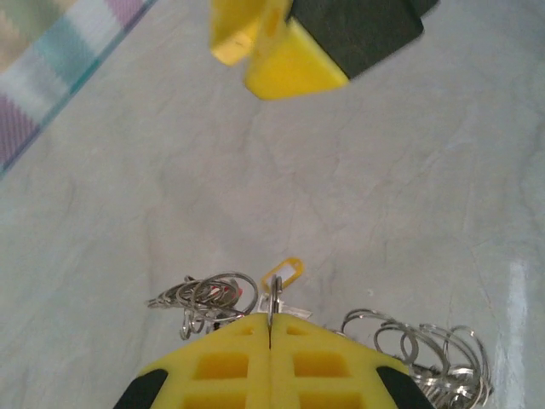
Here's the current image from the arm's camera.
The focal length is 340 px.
Let me know the depth of the spot at pixel (38, 236). Report lengths in millimetres. Roughly is fine.
Answer:
426 millimetres
In this photo, does the spot at pixel (397, 265) lie less than 500 millimetres from the point the shot was taken from?
Answer:
Yes
What's the z-distance of the spot at pixel (307, 147) from the camera? Report lengths in millimetres. Roughly is fine.
Answer:
416 millimetres
Next: the spot at pixel (181, 280) or the spot at pixel (110, 212), which is closer to the camera?
Answer:
The spot at pixel (181, 280)
How far apart are the spot at pixel (434, 211) and the spot at pixel (445, 129) in real space, point to point? Report lengths in millimetres. Roughly is fine.
Answer:
113 millimetres
Can you tell how far the spot at pixel (445, 129) is from the camera? Report lengths in millimetres. Roughly is fine.
Answer:
391 millimetres
